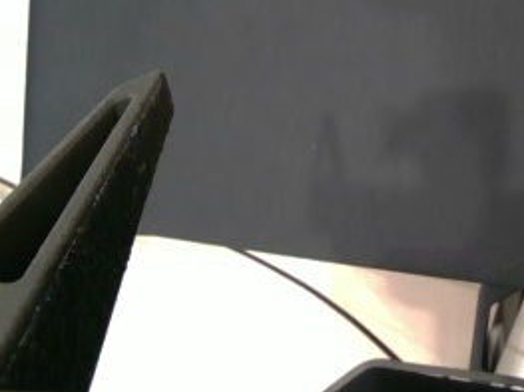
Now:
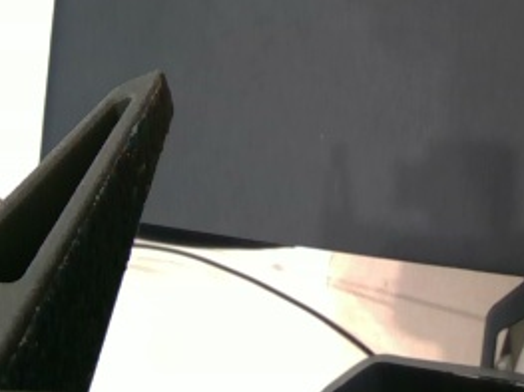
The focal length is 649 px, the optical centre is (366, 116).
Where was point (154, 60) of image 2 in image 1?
[137, 66]
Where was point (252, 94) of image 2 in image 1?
[240, 102]
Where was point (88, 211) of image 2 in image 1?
on the gripper
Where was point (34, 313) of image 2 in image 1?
on the gripper
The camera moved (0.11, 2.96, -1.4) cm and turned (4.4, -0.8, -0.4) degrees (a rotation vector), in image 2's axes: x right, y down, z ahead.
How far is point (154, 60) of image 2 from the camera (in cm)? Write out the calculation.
Match in image 1: (137, 66)
Lens distortion: small
With the camera's turn undone = (137, 66) rotated by (-4.4, 0.8, 0.4) degrees = (148, 115)
Shift in y = 115 − 60 = 55 px
Pixels from centre = 115 − 116 = -1 px
Depth = (focal length × move down − pixels from centre × move ahead) / shift = (649 × 2.96 − (-1) × (-1.4)) / 55 = (1921.04 − 1.4) / 55 = 1919.64 / 55 = 34.9 cm
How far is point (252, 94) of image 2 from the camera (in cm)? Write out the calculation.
Match in image 1: (240, 102)
Lens distortion: small
With the camera's turn undone = (240, 102) rotated by (-4.4, 0.8, 0.4) degrees = (249, 151)
Shift in y = 151 − 94 = 57 px
Pixels from centre = 151 − 116 = 35 px
Depth = (focal length × move down − pixels from centre × move ahead) / shift = (649 × 2.96 − 35 × (-1.4)) / 57 = (1921.04 − (-49)) / 57 = 1970.04 / 57 = 34.6 cm
